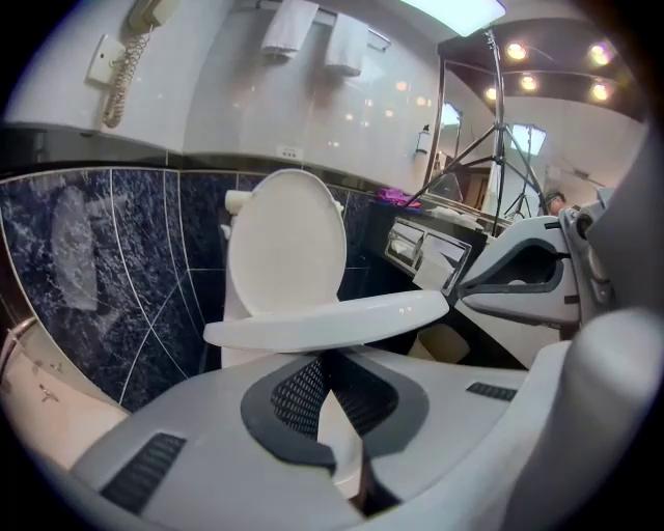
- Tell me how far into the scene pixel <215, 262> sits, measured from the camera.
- About 59.4 cm
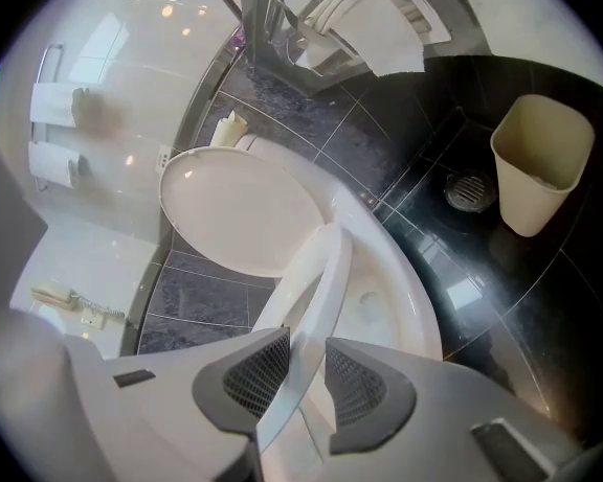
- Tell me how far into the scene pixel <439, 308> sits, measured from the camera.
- About 40.3 cm
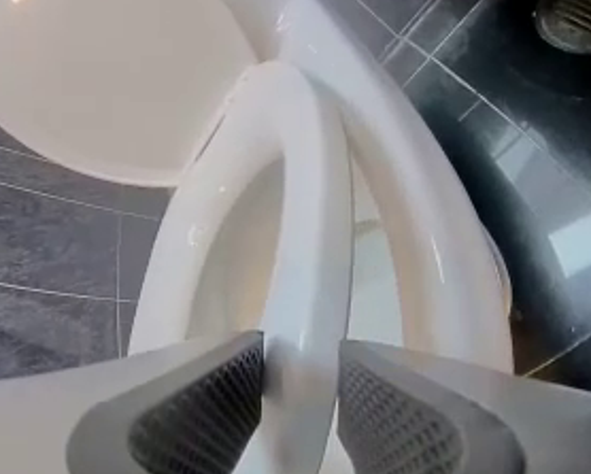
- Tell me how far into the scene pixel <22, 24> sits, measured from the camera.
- About 26.8 cm
